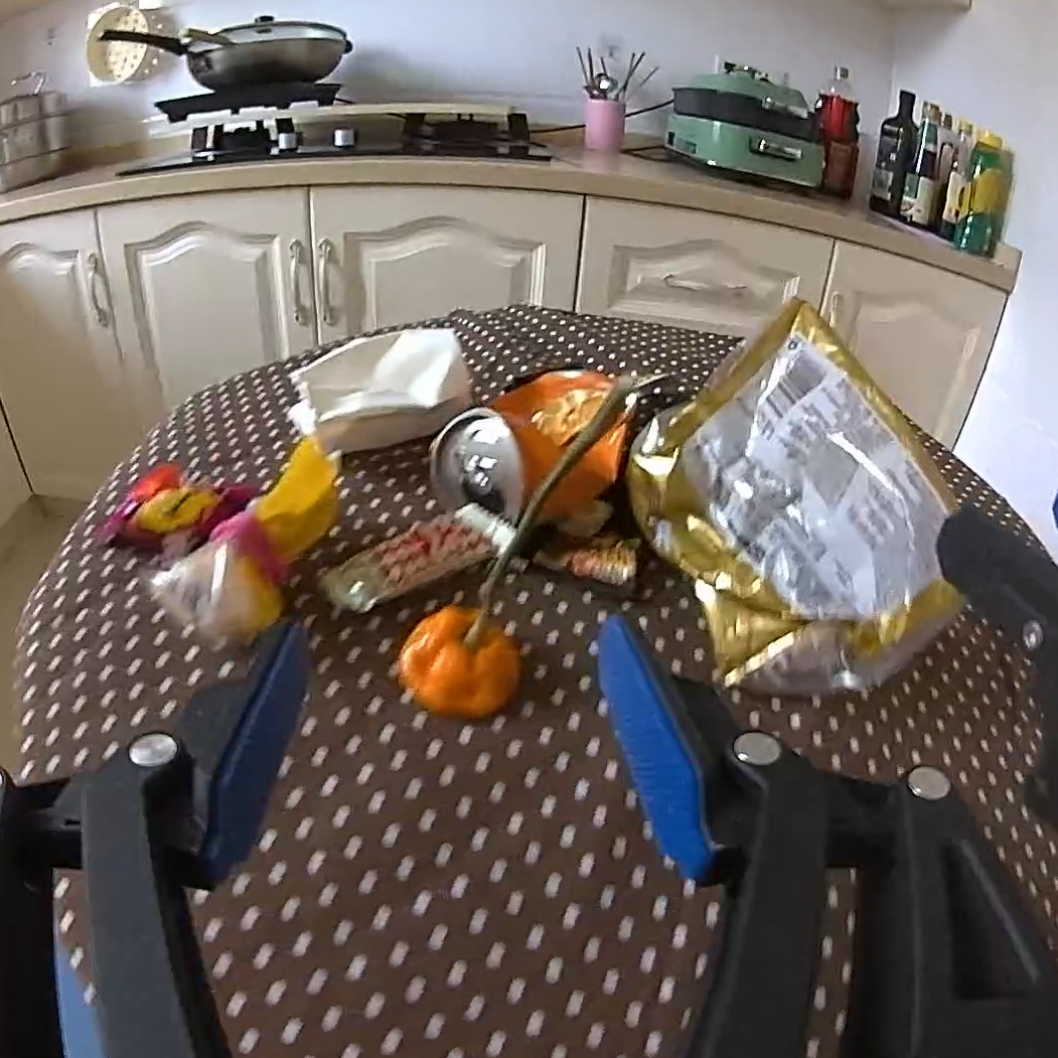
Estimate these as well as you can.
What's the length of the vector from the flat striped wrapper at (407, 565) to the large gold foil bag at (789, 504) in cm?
14.7 cm
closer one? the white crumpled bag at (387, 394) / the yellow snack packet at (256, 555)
The yellow snack packet
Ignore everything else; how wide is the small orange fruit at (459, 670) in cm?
4.2 cm
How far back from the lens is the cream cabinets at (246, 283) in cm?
94.0 cm
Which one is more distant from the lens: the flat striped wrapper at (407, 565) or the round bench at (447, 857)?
The flat striped wrapper
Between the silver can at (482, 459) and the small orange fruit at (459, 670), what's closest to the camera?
The small orange fruit
